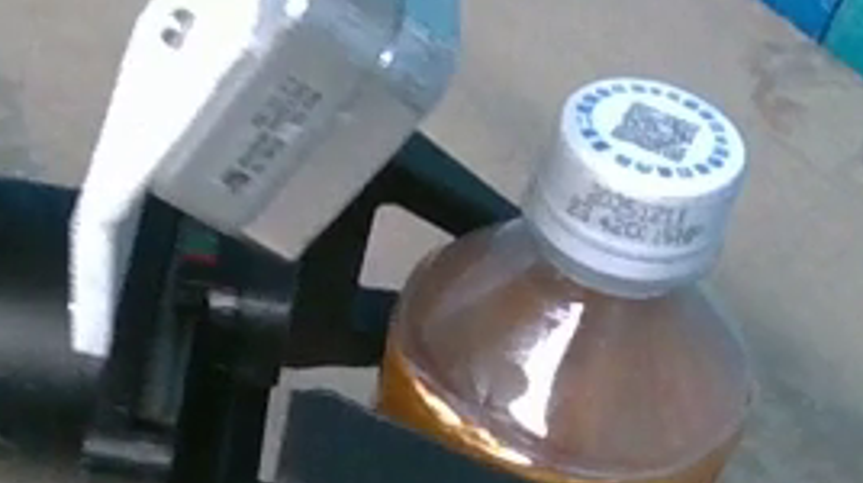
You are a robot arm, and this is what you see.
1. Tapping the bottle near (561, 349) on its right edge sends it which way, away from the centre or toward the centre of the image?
toward the centre
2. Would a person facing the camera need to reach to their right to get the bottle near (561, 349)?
no
